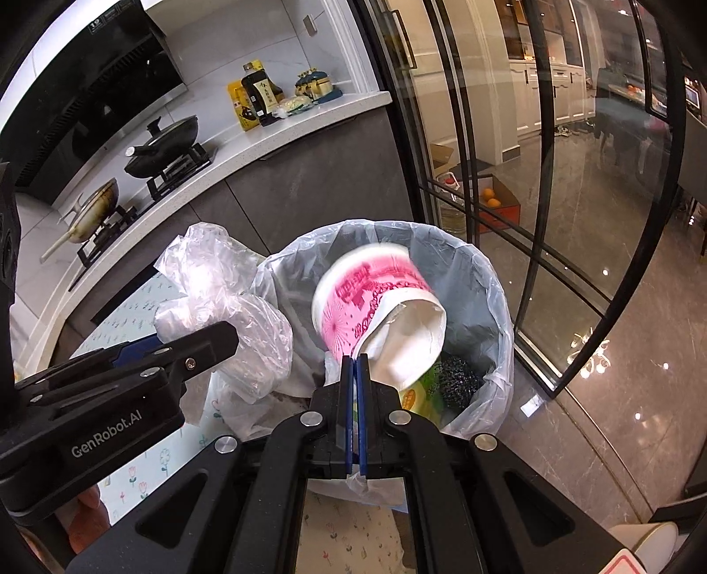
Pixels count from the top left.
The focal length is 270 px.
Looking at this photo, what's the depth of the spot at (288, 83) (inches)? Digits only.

36.2

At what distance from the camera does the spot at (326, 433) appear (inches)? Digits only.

3.0

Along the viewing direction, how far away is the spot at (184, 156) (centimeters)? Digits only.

72.1

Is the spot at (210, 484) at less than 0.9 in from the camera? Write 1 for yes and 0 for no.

0

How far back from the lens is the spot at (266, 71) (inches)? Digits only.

33.1

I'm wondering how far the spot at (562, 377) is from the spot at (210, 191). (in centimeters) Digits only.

115.5

